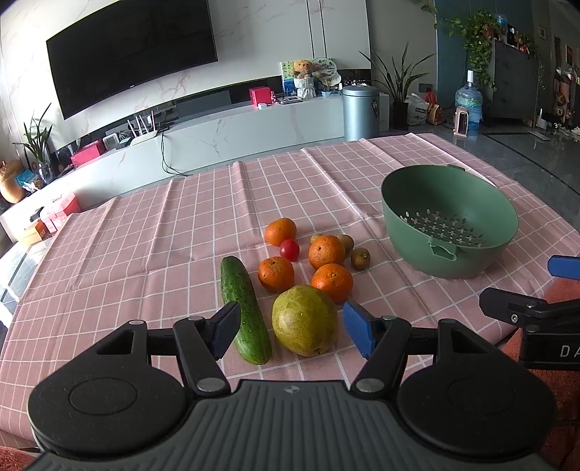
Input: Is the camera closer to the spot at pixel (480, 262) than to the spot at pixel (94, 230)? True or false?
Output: true
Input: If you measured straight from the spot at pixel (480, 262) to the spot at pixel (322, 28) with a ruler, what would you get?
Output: 81.0 inches
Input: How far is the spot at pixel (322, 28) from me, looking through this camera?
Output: 60.2 inches
